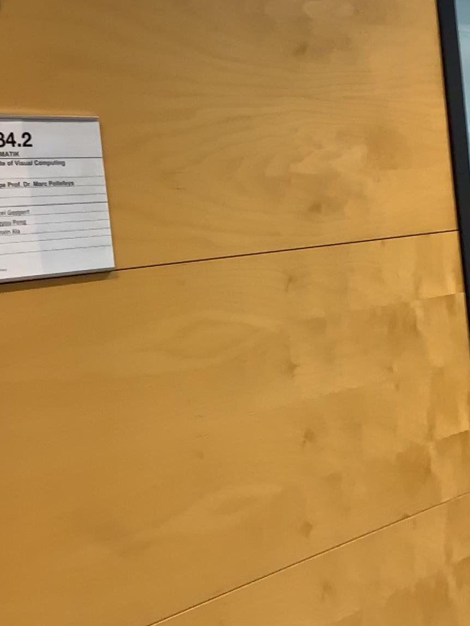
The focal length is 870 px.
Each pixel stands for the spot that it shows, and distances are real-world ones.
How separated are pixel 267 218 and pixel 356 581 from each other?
64 centimetres

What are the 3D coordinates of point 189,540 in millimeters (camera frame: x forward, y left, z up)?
(1291, 67, -334)

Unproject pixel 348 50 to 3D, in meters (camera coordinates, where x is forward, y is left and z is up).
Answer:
(1.52, -0.20, 0.46)

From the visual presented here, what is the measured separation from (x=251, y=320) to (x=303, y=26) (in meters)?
0.51

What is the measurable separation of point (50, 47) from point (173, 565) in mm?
750

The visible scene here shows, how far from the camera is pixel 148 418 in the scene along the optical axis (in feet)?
4.08

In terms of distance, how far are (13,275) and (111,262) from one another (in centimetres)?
15

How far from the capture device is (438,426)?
1.66 metres

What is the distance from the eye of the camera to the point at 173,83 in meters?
1.28

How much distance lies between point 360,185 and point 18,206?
2.16 ft

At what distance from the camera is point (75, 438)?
117cm

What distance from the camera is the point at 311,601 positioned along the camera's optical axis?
1.44m

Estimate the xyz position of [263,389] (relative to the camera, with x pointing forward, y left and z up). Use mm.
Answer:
(1381, -44, -121)

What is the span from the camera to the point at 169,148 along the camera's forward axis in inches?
50.0

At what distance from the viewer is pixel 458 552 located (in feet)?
5.55

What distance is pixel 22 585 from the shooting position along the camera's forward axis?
111 centimetres

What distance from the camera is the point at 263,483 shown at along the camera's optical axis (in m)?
1.38
